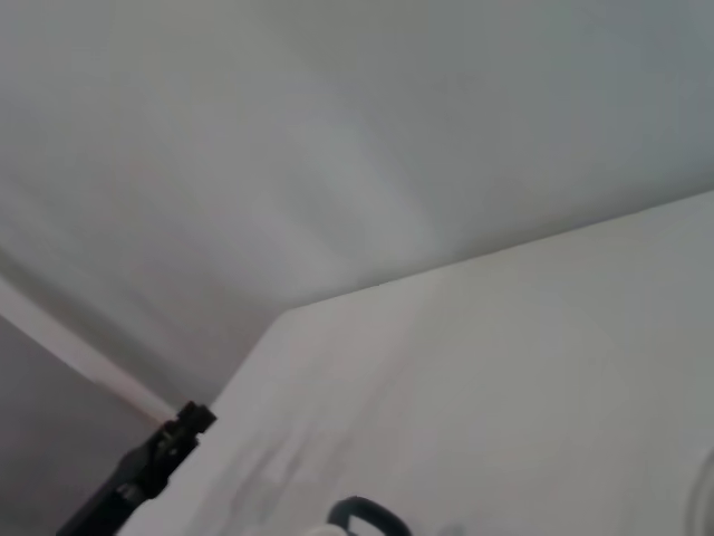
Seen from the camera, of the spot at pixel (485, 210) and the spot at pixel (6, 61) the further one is the spot at pixel (6, 61).
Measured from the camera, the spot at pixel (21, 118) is 0.81 meters away.
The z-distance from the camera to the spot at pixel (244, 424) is 0.76 meters.
